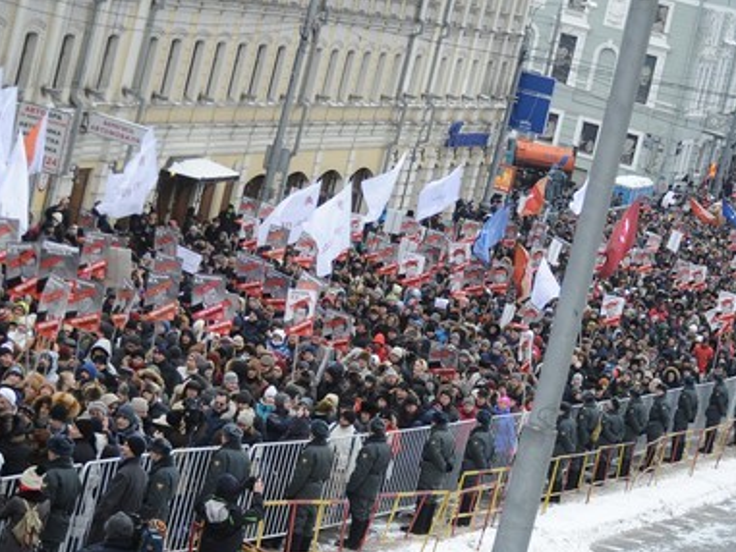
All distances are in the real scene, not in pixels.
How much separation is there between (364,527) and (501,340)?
12.5 meters

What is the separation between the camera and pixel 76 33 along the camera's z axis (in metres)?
42.6

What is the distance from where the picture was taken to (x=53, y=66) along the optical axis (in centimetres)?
4196

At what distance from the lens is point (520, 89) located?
68941 mm

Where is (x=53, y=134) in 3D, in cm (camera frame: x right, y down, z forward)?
(-428, -193, 3165)

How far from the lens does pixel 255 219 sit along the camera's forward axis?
37028 millimetres

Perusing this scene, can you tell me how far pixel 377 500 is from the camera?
22497 mm

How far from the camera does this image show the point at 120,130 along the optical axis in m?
35.0

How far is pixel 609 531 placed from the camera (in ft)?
86.5

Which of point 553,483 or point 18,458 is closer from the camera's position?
point 18,458

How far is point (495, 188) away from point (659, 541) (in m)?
48.7

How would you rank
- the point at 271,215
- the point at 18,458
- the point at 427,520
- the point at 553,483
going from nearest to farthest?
the point at 18,458
the point at 427,520
the point at 553,483
the point at 271,215

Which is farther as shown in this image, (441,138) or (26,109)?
(441,138)

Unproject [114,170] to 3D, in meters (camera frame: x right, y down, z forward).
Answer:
(-4.91, -2.04, 45.29)

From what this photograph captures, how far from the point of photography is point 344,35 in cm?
5637

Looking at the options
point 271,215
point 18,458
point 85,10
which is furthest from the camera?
point 85,10

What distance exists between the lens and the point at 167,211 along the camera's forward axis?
163ft

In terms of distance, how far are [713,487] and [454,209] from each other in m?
27.2

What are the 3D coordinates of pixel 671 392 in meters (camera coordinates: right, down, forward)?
(4.28, 1.65, 33.09)

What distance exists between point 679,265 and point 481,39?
20627mm

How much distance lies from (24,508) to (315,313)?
544 inches

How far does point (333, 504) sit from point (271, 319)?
311 inches

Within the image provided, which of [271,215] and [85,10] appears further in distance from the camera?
[85,10]
